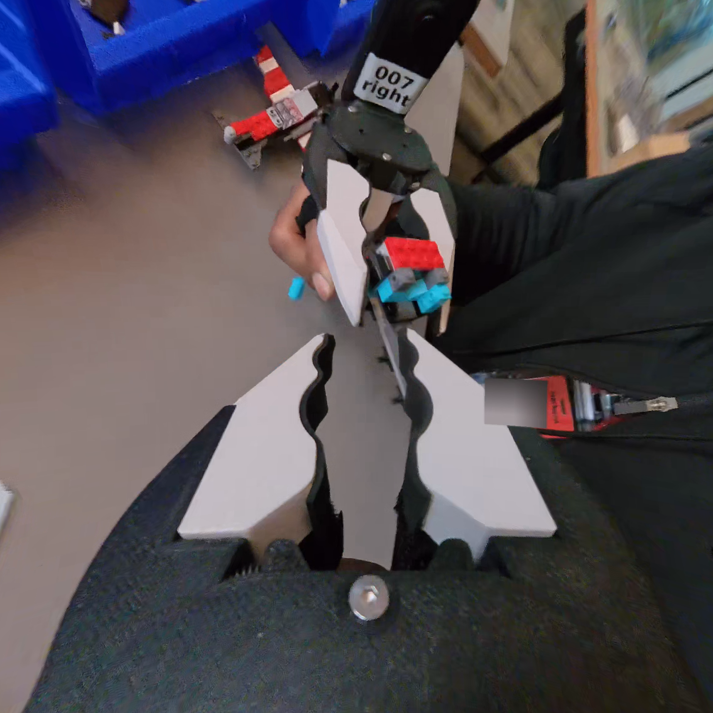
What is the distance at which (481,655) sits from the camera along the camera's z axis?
0.042m

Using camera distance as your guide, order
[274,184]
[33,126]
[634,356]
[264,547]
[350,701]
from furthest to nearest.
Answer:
[274,184]
[634,356]
[33,126]
[264,547]
[350,701]

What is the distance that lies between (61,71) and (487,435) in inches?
12.55

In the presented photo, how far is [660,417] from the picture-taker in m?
0.230

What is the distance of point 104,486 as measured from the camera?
21.3 centimetres

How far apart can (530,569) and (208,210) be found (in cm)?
31.2

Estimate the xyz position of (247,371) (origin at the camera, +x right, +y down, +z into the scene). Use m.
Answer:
(-0.088, 0.012, 0.276)

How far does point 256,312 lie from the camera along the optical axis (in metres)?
0.289

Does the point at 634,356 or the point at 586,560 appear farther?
the point at 634,356

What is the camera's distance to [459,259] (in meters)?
0.374

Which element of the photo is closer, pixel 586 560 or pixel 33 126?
pixel 586 560

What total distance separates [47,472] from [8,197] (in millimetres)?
167

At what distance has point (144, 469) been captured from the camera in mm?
226

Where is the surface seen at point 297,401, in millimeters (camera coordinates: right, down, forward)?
(-16, 13, 95)

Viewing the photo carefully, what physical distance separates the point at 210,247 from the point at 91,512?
201 millimetres

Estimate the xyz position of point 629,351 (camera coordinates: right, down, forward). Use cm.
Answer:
(22.0, -0.4, 26.1)

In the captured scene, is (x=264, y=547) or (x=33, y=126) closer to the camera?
(x=264, y=547)

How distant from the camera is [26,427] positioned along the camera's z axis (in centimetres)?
19.9

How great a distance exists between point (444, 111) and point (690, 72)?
5.201 metres

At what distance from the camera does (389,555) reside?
12.69 inches

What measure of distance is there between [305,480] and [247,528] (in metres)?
0.014

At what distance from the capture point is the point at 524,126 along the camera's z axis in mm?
1721

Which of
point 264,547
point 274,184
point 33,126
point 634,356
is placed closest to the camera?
point 264,547
